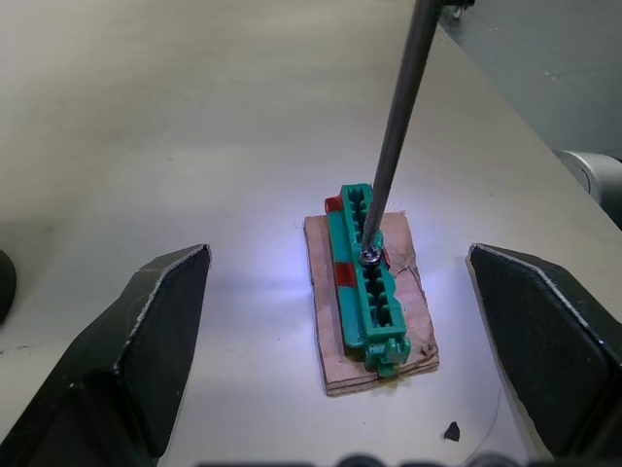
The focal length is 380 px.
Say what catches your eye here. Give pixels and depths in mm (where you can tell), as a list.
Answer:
- green slotted holder (369, 283): 89 mm
- small brown block (412, 326)

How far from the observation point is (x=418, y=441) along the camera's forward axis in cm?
7.6

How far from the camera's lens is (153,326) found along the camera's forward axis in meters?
0.067

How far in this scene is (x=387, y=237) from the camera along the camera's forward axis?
0.337 ft

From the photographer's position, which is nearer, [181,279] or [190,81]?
[181,279]

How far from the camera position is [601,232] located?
10.5 cm

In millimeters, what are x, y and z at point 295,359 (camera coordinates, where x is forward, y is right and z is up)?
(87, -3, -29)

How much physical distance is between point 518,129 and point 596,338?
0.312ft

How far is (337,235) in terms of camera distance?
0.100 m

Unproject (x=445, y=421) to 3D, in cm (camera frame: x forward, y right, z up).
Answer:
(7.8, 2.8, -3.9)

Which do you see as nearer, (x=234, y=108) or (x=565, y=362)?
(x=565, y=362)

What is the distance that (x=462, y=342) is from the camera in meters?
0.089

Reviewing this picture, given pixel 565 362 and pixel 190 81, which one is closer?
pixel 565 362

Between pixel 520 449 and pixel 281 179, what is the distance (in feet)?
0.292

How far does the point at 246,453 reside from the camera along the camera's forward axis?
74 millimetres

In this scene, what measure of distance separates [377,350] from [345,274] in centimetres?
2.0

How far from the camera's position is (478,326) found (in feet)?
0.300
